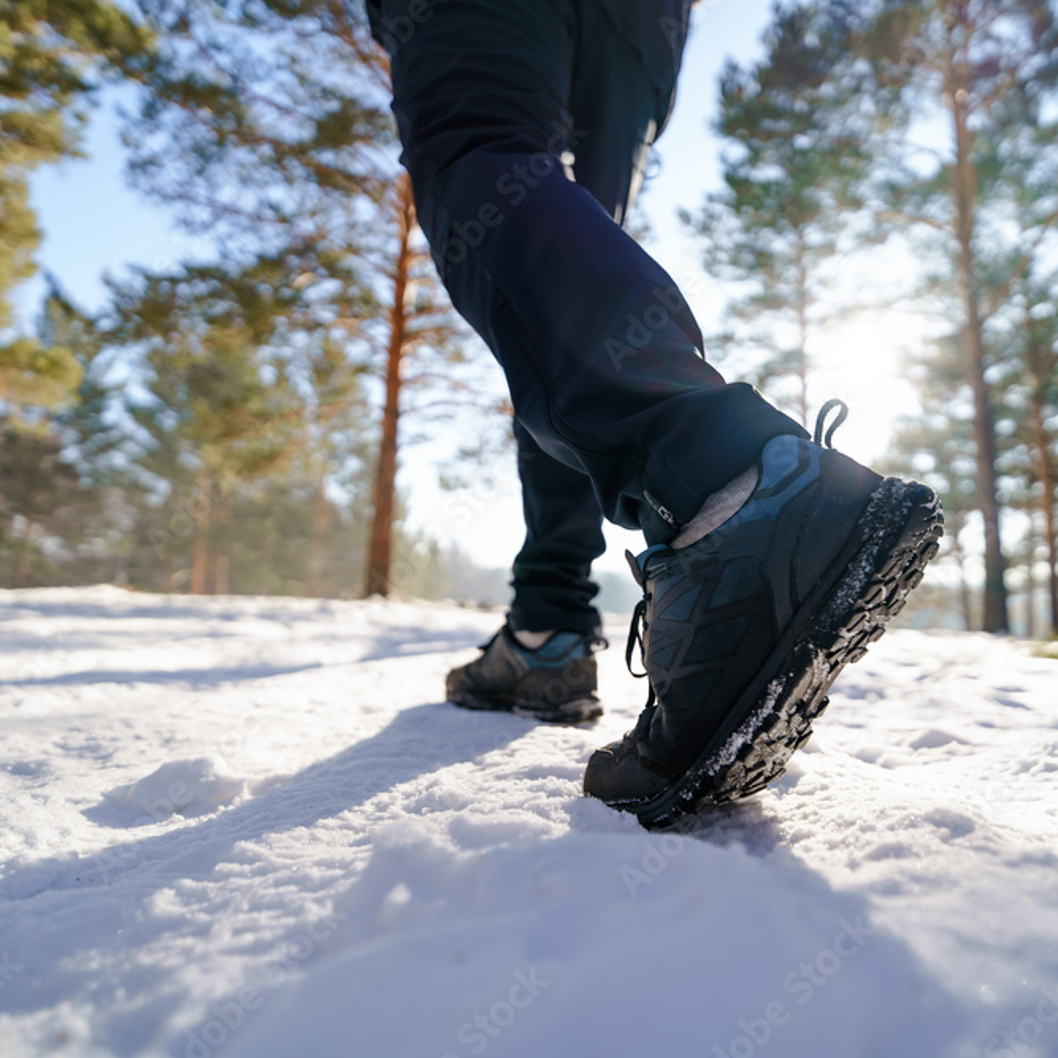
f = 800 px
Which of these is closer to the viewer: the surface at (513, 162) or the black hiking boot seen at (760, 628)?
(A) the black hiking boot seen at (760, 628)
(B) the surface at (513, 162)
(A)
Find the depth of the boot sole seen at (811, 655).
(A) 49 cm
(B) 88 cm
(A)
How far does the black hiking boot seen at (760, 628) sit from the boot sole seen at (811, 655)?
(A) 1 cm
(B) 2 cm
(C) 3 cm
(C)
